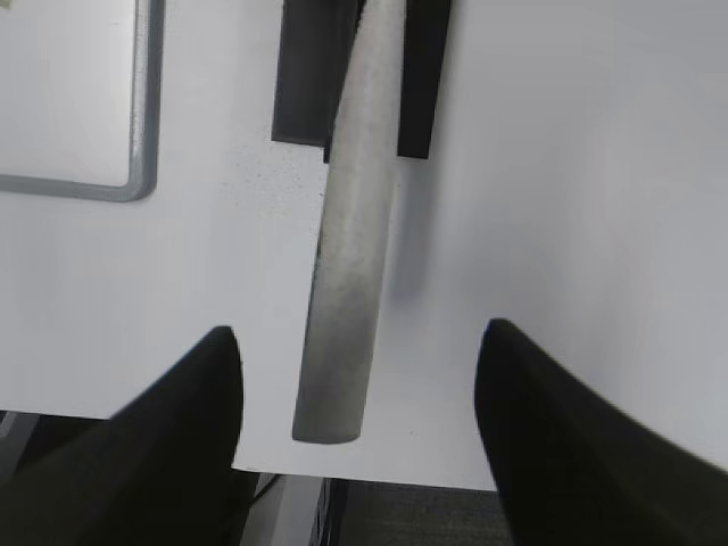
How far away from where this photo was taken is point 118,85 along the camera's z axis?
0.851 ft

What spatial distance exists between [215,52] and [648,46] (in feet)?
0.676

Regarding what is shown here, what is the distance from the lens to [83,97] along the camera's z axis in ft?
0.853

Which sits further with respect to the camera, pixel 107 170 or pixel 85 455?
pixel 107 170

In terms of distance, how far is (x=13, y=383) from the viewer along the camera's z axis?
0.295 meters

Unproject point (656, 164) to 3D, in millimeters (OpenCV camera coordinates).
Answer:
(146, -44, 283)

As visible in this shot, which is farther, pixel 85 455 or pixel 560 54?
pixel 560 54

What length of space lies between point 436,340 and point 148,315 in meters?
0.152

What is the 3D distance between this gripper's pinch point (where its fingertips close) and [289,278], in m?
0.173

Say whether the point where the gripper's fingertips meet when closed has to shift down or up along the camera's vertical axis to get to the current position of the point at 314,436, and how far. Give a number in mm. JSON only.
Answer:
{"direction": "down", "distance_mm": 23}

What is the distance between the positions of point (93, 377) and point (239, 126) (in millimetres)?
153

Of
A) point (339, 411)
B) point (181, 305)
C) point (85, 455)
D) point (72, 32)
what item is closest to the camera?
point (85, 455)

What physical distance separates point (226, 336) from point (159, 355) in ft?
0.677

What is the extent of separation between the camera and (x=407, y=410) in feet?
1.018

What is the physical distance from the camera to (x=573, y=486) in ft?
0.243

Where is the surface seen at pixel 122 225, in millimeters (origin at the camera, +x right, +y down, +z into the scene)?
(-121, -13, 279)

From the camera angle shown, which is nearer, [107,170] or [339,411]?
[339,411]

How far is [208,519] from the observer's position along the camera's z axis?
100 millimetres

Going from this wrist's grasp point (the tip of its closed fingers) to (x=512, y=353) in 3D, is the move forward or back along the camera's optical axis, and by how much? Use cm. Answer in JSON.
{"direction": "back", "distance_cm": 2.0}

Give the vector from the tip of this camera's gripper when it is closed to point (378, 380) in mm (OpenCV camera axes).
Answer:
(8, 45, 184)

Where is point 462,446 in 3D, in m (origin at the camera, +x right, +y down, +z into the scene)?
(0.054, 0.110, 0.317)

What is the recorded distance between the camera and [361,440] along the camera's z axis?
12.34 inches

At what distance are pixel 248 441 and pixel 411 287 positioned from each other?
0.410 ft

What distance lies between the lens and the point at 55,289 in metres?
0.285

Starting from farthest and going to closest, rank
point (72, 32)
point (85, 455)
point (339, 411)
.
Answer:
point (72, 32)
point (339, 411)
point (85, 455)

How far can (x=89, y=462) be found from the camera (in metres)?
0.071
